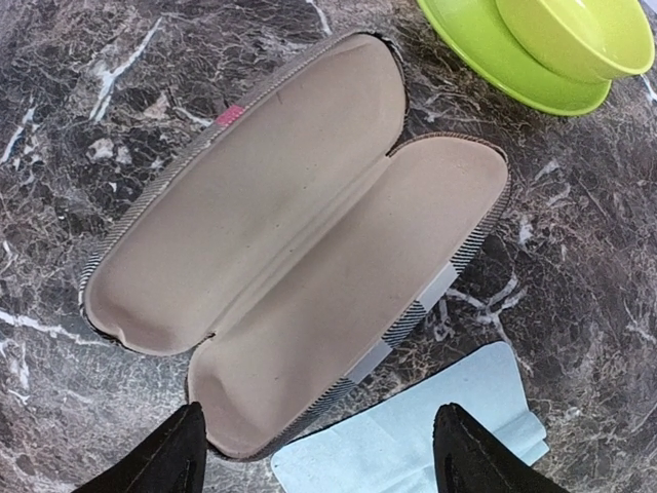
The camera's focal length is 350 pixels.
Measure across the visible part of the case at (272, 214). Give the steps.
Physical size ~ 9.0 cm
Opposite edges: (196, 139), (400, 341)
Size in pixels = sqrt((400 - 196)**2 + (341 - 139)**2) = 287 px
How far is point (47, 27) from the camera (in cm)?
15.2
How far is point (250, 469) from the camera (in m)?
0.15
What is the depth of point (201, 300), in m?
0.13
